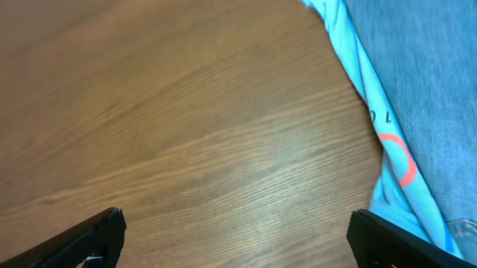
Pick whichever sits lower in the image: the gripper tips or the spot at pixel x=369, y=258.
the spot at pixel x=369, y=258
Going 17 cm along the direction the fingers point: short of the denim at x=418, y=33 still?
yes
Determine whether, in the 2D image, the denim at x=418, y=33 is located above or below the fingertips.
above
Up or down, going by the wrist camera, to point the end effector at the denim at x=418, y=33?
up
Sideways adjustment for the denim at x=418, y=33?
right by 20.8 cm
